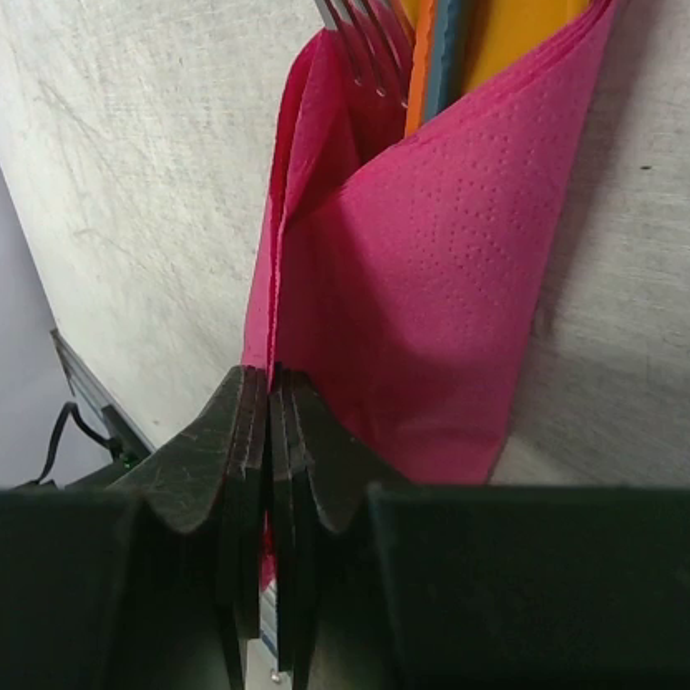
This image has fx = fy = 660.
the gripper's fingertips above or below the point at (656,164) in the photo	below
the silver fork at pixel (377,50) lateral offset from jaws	2.3 cm right
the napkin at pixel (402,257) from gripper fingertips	4.7 cm
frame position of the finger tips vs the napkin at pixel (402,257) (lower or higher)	lower
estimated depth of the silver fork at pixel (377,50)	12.3 cm
